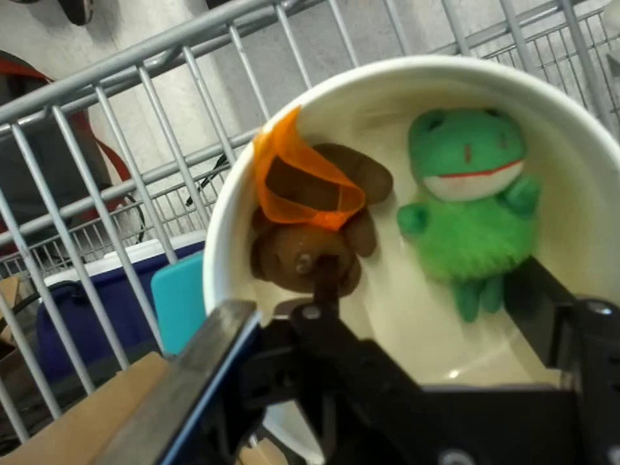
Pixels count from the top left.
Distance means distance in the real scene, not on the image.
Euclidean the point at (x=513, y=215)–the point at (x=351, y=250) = 5.5 cm
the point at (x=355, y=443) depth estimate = 8.7 cm
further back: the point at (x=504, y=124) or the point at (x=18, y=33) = the point at (x=18, y=33)
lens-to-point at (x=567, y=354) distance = 12.5 cm
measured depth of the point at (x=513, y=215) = 14.5 cm
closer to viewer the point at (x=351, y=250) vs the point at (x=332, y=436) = the point at (x=332, y=436)
